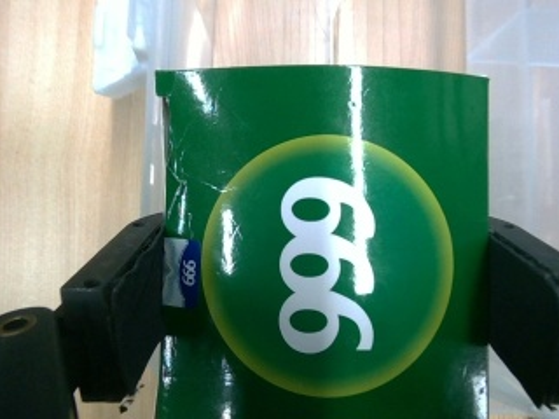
How far does point (374,219) lie from the point of view of this shot? A rough figure will do.

77 mm

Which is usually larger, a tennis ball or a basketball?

A basketball

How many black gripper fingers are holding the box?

Two

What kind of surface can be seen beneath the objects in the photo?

It is a light surface with a wood-grain look.

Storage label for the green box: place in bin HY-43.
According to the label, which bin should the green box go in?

The green box should go in bin HY-43.

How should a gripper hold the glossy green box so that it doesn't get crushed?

Gently, by its two sides

